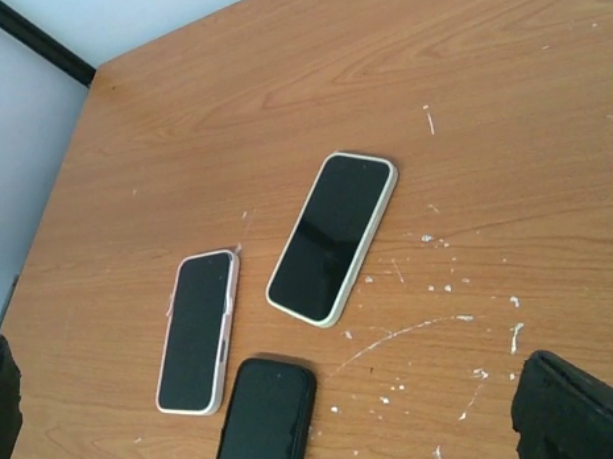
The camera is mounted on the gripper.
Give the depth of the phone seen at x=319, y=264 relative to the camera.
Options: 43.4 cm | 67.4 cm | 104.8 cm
43.4 cm
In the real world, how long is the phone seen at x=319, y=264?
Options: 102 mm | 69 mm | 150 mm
150 mm
